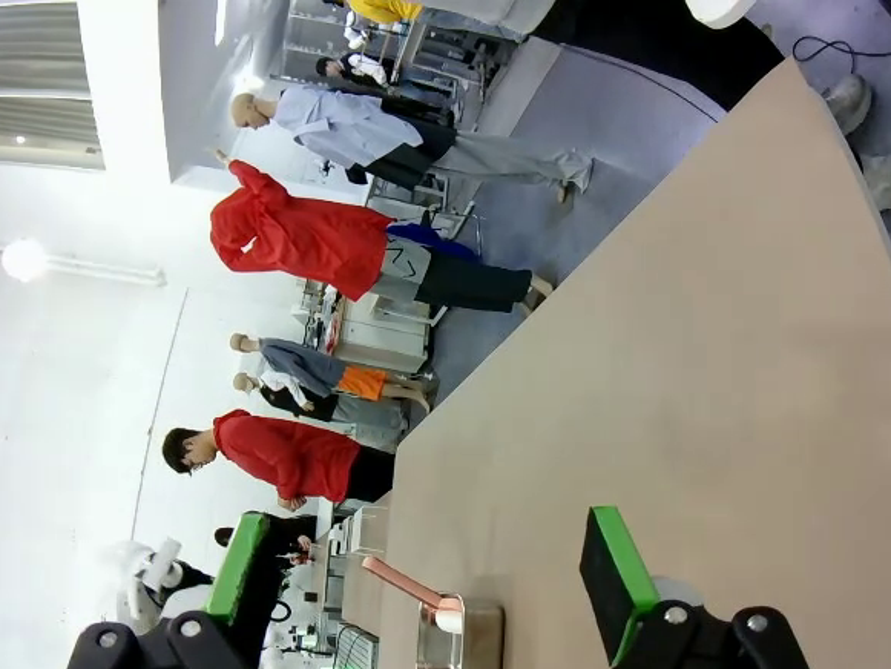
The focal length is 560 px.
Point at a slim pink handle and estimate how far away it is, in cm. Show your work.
Pixel: (401, 582)
Opposite edges: (363, 559), (440, 604)
Size in pixels = sqrt((440 - 363)**2 + (604 - 559)**2) = 89 px
Real size ~ 11.1 cm
Distance = focal length * real size / size in pixels = 560 * 11.1 / 89 = 69.8 cm
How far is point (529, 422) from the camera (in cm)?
65.8
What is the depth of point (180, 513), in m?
4.524
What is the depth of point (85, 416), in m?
4.405
